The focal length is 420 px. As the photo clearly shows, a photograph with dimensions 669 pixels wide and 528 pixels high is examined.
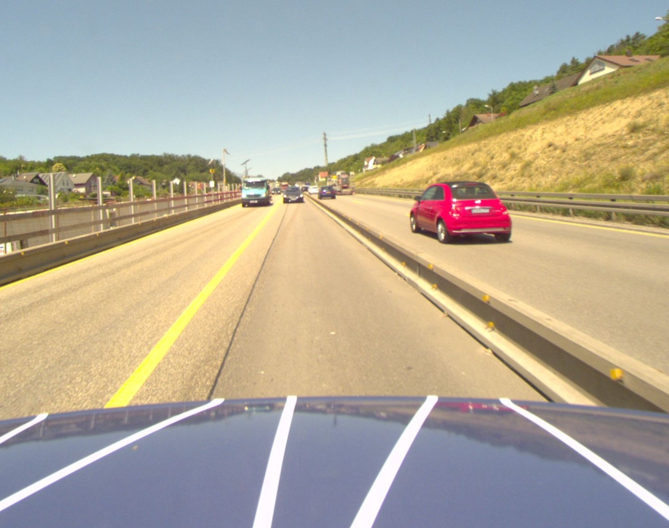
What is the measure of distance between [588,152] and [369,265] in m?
22.1

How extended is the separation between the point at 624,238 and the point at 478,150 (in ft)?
112

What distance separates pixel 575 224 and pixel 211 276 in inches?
474

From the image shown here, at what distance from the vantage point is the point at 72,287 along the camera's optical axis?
7.08 meters

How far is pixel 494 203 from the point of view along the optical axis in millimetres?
8747

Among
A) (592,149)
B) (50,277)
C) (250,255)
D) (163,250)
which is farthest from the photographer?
(592,149)

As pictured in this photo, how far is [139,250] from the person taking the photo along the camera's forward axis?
11.3 metres

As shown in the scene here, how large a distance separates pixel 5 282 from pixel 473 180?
110ft

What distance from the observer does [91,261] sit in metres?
9.63

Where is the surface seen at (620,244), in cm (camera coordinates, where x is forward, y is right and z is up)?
(1060, 662, 56)

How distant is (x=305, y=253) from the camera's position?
10181 millimetres

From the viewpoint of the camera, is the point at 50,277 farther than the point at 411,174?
No

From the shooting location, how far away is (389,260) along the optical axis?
316 inches

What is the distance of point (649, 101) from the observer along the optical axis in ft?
83.2

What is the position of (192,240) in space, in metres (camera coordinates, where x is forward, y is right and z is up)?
(13.06, -4.66, 0.77)

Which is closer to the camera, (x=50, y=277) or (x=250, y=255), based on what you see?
(x=50, y=277)

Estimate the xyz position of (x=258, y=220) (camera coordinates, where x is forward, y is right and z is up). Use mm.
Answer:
(19267, -3715, 2050)

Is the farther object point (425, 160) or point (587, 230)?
point (425, 160)

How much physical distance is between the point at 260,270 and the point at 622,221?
11.6 m

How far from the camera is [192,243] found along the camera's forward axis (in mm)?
12434

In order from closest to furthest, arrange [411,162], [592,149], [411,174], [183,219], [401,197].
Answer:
[183,219] → [592,149] → [401,197] → [411,174] → [411,162]

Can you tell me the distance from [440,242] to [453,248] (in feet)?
3.07

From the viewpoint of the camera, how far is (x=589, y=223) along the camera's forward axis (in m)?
14.3
